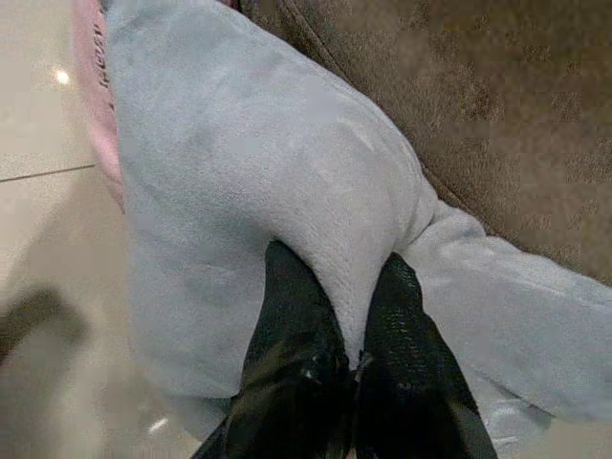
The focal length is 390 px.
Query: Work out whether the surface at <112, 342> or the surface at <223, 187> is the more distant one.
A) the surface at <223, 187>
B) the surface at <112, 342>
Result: B
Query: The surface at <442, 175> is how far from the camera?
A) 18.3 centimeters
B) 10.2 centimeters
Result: A
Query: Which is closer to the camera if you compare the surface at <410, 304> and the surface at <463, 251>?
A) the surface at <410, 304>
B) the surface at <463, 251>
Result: A
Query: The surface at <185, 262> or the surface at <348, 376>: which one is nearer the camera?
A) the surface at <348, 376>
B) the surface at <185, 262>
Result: A
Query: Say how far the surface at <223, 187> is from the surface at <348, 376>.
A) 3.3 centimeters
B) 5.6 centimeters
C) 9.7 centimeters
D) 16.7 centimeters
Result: B
